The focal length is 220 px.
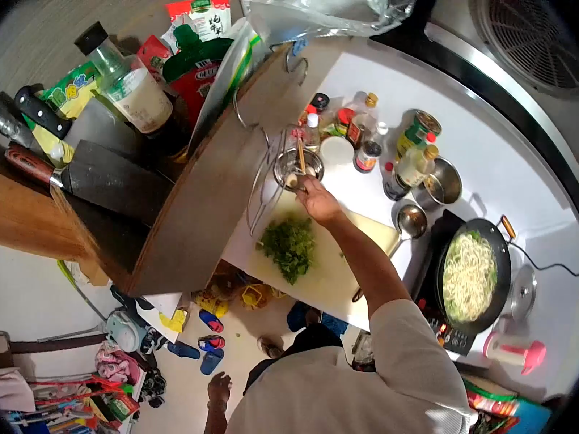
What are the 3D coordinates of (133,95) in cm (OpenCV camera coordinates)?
(-17.1, -13.8, 17.5)

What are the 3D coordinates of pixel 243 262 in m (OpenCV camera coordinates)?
(-0.141, 0.139, 0.657)

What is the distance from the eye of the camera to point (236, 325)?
129.4 cm

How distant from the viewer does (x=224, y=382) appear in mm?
526

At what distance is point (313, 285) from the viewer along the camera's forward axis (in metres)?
0.63

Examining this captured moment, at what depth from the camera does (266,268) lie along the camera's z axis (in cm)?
64.3

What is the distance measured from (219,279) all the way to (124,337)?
1.01 metres

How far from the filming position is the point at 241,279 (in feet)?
4.05

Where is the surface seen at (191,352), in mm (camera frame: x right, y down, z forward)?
(-695, 988, 1280)

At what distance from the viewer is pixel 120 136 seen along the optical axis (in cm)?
26.1

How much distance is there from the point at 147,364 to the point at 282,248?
5.079 feet

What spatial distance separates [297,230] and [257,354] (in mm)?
1049

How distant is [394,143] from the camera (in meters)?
0.70

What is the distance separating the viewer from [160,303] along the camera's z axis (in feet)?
3.29

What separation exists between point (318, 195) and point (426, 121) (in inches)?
15.58

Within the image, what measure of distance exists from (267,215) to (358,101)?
0.47 metres

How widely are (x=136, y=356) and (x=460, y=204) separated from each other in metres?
2.16

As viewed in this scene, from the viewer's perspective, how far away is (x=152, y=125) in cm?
22.8
